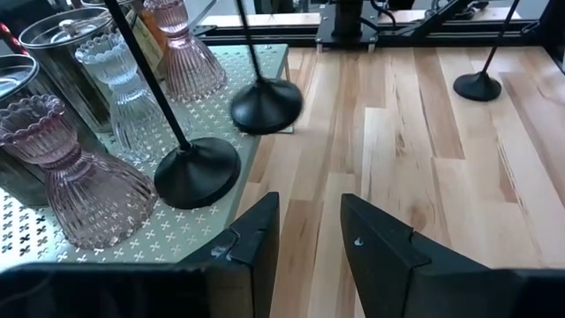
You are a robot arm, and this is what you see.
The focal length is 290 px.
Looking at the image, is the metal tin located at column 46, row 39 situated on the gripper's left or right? left
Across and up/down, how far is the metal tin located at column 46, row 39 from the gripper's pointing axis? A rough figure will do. left by 21 centimeters / up by 7 centimeters
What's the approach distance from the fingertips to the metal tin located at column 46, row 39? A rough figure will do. 15 centimeters
